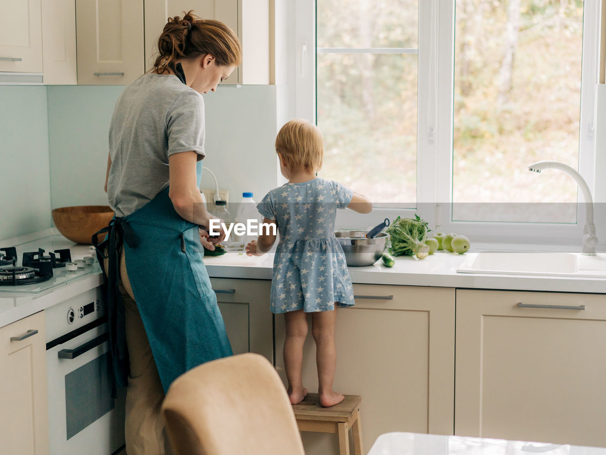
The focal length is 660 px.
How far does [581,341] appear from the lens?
2038mm

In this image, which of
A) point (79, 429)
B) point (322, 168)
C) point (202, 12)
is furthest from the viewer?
point (322, 168)

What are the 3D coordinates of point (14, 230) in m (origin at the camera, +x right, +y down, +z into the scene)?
(-1.10, 0.01, 2.49)

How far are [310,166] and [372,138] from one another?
0.74m

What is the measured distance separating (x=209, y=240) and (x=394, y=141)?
0.99 meters

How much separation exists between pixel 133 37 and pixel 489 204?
1525mm

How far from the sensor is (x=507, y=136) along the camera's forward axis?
2633mm

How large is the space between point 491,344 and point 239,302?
2.80 ft

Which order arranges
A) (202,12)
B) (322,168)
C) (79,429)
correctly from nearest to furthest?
(79,429)
(202,12)
(322,168)

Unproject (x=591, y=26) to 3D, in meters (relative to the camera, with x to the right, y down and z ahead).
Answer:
(1.09, -0.76, 2.50)

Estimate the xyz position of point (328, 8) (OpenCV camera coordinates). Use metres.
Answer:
(0.10, -0.90, 2.69)

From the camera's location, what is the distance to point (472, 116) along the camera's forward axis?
2.64m

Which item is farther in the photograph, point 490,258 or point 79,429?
point 490,258

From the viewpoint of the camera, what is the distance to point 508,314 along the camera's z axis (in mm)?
2070

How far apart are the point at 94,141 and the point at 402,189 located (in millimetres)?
1296

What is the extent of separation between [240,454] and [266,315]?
1463mm

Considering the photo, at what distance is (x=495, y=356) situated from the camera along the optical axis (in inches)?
82.7

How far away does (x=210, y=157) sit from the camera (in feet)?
8.76

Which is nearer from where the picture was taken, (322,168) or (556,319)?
(556,319)

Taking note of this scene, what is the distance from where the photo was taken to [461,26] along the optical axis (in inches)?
103

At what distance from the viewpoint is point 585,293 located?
6.61 feet

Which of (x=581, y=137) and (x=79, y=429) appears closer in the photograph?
(x=79, y=429)

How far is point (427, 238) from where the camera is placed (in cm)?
250
